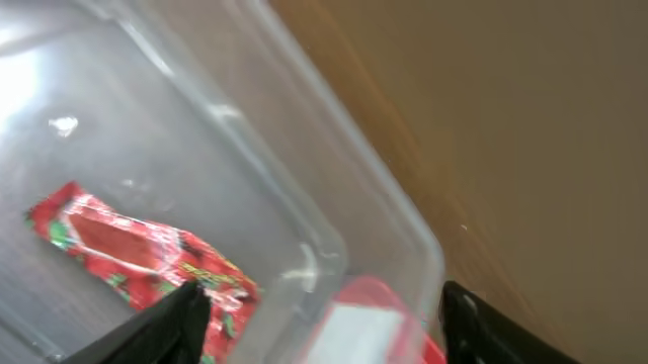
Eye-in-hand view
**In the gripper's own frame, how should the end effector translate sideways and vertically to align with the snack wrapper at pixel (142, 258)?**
109 mm left and 55 mm down

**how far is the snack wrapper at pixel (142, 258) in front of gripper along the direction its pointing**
86 mm

